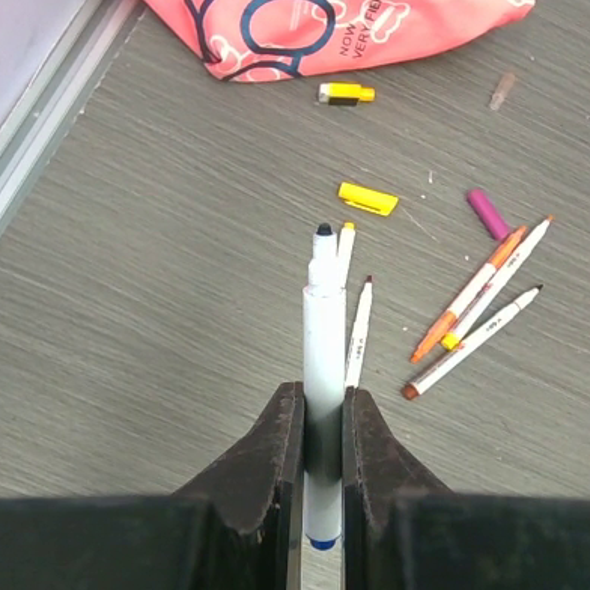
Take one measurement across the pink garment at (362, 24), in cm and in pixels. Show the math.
Real span ≈ 23.9 cm
Edge pixels: (167, 24), (503, 24)
Span in pixels = 503 - 167 = 336 px
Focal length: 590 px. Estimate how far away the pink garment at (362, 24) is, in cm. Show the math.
Distance from the camera = focal length * real span / span in pixels = 590 * 23.9 / 336 = 42.0 cm
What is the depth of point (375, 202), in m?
0.42
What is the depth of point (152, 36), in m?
0.43
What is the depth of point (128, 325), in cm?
38.4
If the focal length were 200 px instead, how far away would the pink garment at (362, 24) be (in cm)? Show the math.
Distance from the camera = focal length * real span / span in pixels = 200 * 23.9 / 336 = 14.2 cm
